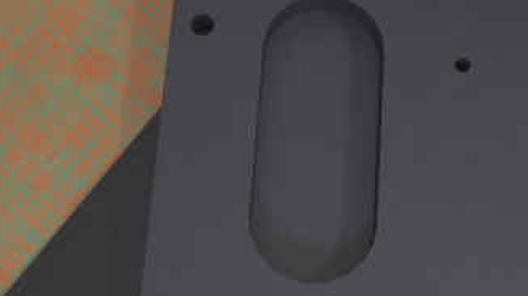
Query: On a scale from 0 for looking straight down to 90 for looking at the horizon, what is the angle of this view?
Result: Around 18°
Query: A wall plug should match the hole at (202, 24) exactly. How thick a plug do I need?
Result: Around 0.009 metres
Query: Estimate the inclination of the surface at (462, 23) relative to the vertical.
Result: Around 90°
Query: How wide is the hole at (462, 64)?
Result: Around 0.006 metres
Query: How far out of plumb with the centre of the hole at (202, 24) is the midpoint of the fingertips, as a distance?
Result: Around 0.140 metres
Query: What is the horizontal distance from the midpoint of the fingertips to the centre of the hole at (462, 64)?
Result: Around 0.138 metres
